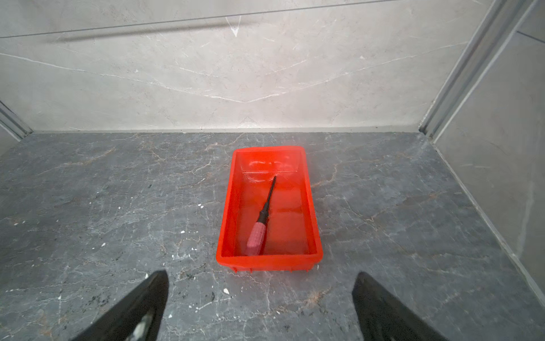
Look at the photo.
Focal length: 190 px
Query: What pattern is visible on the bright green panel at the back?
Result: The panel is light grey, with a marble pattern.
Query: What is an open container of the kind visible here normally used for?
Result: It is normally used for holding and organising small items.
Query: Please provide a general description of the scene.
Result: A red, open rectangular container rests on a dark grey, marble-patterned surface and holds a slender tool with a pinkish-red handle and a dark shaft. Lighter grey, marble-patterned panels stand behind and to the right of the surface. Two dark gripper fingers are visible at the bottom edge of the photo.
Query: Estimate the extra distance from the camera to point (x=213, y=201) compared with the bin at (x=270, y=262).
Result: 13.5 cm
